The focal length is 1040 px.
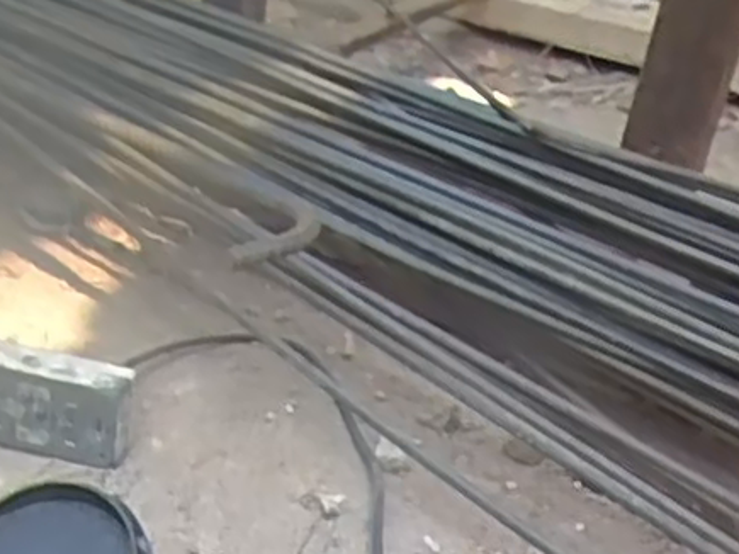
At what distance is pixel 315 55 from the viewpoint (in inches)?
40.12

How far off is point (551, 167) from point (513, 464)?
0.830 feet

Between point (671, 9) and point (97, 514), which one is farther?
point (671, 9)

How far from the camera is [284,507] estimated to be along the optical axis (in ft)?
2.140

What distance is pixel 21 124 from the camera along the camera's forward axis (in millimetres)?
962

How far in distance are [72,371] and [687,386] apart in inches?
15.81

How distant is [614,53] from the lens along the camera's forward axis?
157.0 centimetres

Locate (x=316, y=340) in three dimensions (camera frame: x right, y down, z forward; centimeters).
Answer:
(-4.2, 5.1, 83.5)

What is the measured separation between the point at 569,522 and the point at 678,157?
413 millimetres

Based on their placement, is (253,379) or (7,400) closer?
(7,400)

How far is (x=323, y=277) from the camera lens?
727 millimetres

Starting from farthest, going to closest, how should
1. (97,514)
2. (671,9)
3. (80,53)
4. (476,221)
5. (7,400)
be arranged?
(80,53), (671,9), (476,221), (7,400), (97,514)

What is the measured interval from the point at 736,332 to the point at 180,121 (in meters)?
0.488

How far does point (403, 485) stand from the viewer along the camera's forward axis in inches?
27.02

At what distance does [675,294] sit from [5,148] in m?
0.620

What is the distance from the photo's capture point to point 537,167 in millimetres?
842

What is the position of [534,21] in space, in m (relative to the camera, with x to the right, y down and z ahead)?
(0.263, -0.408, 1.662)

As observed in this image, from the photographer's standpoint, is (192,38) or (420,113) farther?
(192,38)

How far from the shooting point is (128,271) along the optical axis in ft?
2.958

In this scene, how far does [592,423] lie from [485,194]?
0.221m

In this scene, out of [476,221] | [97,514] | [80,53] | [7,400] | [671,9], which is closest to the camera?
[97,514]

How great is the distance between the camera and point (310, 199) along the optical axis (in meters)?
0.842

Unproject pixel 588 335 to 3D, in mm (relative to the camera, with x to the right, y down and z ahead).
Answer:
(150, 40, 716)
